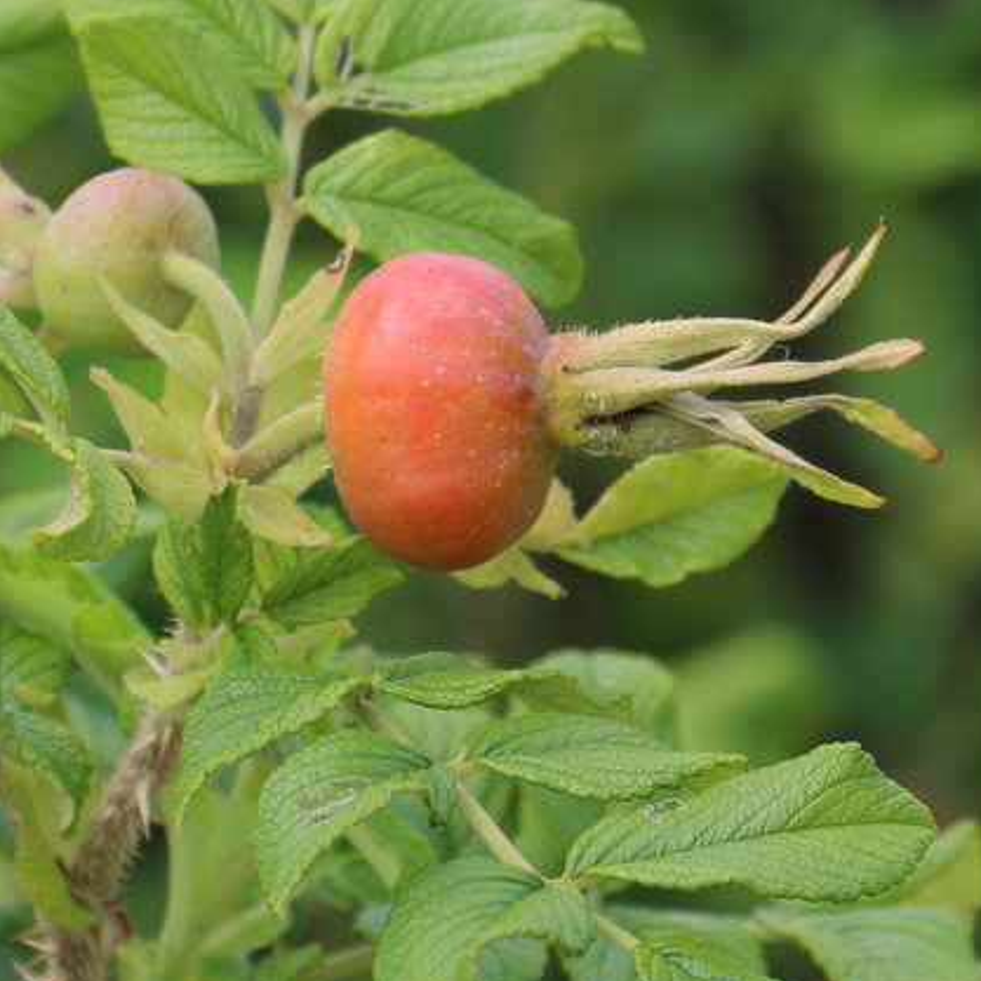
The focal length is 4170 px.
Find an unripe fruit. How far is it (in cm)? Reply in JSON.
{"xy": [438, 410], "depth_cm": 28.5}
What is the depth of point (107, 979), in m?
0.316
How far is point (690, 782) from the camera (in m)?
0.290
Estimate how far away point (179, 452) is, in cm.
30.0
